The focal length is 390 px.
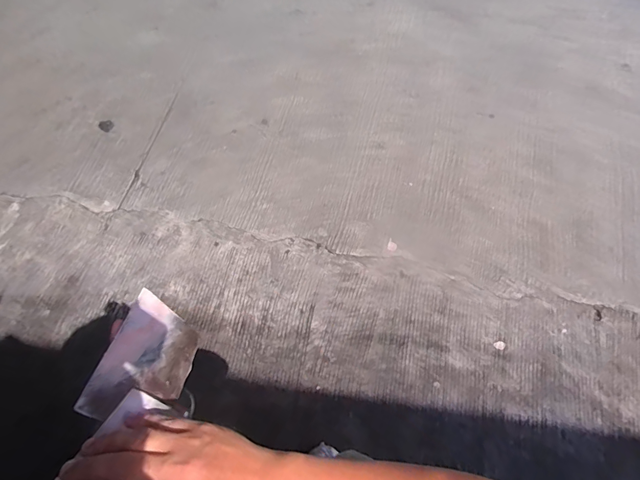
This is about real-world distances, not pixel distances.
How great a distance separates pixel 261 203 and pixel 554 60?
5.876ft

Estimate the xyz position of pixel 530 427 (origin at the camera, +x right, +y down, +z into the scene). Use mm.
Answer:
(761, 676, 1403)

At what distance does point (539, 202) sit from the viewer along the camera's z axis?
5.890 ft

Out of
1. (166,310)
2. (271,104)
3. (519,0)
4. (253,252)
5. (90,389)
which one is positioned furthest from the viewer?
(519,0)

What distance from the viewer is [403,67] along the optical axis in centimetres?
208.5

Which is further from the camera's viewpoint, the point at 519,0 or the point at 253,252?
the point at 519,0

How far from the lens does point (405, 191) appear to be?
182.2cm

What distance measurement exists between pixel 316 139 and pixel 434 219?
27.12 inches

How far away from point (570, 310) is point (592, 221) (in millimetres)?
446

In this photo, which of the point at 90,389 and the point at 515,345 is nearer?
the point at 90,389

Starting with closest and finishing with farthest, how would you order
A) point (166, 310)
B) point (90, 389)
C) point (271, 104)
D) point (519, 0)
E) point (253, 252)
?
point (90, 389)
point (166, 310)
point (253, 252)
point (271, 104)
point (519, 0)

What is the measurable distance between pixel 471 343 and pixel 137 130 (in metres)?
1.85

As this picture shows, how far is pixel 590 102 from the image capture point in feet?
6.72

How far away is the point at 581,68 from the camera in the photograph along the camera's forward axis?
2.12m

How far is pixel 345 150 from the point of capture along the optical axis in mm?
1883

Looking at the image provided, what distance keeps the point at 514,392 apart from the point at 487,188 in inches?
35.36

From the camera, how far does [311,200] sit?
179.4 cm

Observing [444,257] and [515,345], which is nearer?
[515,345]

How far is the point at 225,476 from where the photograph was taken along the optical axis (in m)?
0.31

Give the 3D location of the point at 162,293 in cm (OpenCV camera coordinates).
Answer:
(-65.6, 22.5, 162.3)

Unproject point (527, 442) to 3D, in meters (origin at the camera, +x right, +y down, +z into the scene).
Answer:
(0.735, 0.720, 1.378)

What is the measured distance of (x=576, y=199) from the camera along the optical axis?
1796 millimetres

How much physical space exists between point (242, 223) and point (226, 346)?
0.54 m
